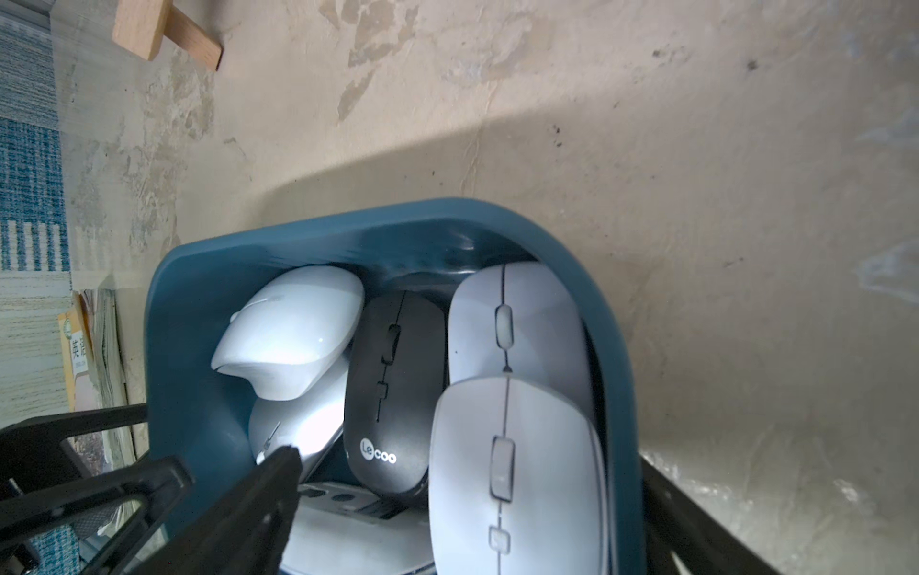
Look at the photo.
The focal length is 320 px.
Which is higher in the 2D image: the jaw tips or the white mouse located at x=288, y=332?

the white mouse located at x=288, y=332

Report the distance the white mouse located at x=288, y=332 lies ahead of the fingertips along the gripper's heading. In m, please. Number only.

0.063

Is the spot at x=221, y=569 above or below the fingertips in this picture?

below

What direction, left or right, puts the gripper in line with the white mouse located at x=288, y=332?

left

